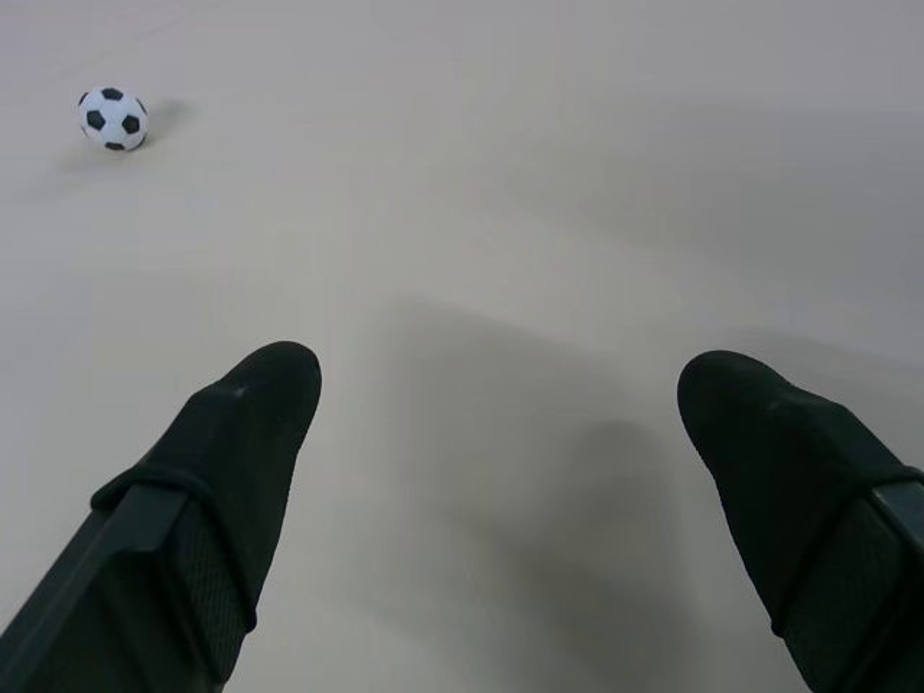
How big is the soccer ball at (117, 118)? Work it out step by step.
Actual size: about 2.5 cm
Edges: (82, 123), (148, 115)
Size in the image = sqrt((148 - 82)^2 + (123 - 115)^2) = 66 px
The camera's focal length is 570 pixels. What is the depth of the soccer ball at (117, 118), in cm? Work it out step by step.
Distance from the camera = focal length * actual size / size in the image = 570 * 2.5 / 66 = 21.6 cm
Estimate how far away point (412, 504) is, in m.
0.11
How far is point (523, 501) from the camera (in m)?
0.11
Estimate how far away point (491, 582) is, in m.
0.10
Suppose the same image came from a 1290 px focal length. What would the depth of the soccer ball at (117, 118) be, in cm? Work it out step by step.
Distance from the camera = focal length * actual size / size in the image = 1290 * 2.5 / 66 = 48.9 cm
